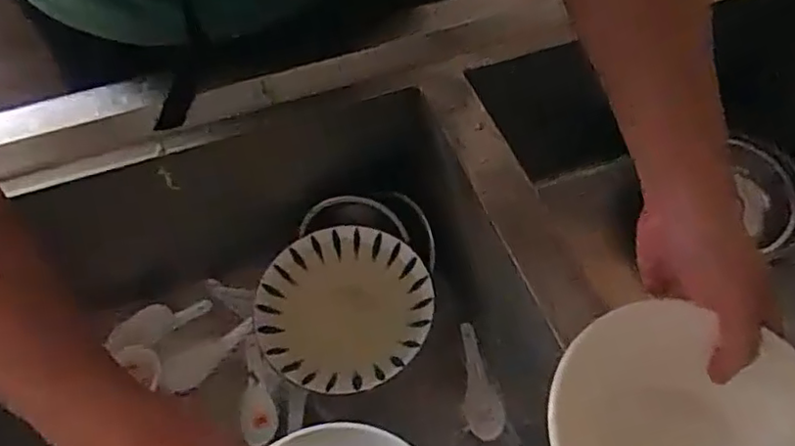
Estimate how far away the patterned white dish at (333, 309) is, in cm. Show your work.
Edge pixels: (253, 309), (434, 309)
Actual size across the line of sight ≈ 19.9 cm
Size in pixels = 434 - 253 = 181 px
Focal length ≈ 620 px
Depth = focal length · actual size / size in pixels = 620 · 19.9 / 181 = 68.2 cm
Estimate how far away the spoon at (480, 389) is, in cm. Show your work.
Edge pixels: (461, 323), (492, 441)
Actual size across the line of sight ≈ 12.9 cm
Size in pixels = √((492 - 461)² + (441 - 323)²) = 122 px
Depth = focal length · actual size / size in pixels = 620 · 12.9 / 122 = 65.6 cm
